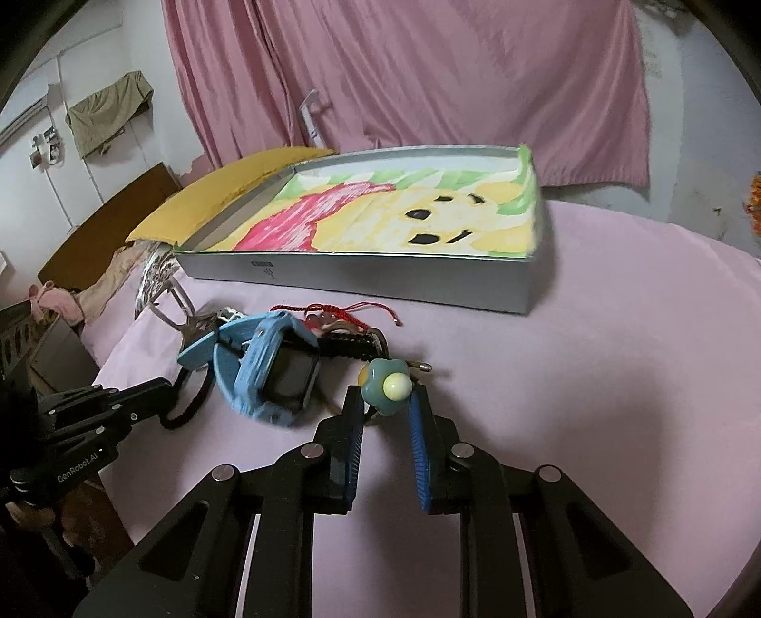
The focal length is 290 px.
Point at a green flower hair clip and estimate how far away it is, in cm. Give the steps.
Pixel: (386, 383)
Endpoints: (378, 358), (394, 413)
Size in the image = √((394 − 378)² + (413 − 358)²) = 57 px
Real size ≈ 2.2 cm
Distance from the camera = focal length × real size / size in the image = 290 × 2.2 / 57 = 11.2 cm
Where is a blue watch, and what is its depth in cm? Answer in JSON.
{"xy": [278, 369], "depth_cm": 12.1}
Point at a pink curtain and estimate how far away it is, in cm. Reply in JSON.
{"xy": [404, 72], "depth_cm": 90.2}
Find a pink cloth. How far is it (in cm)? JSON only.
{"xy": [619, 357], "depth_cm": 11.2}
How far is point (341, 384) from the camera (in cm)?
14.3
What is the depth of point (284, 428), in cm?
13.1
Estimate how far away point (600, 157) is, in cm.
81.5
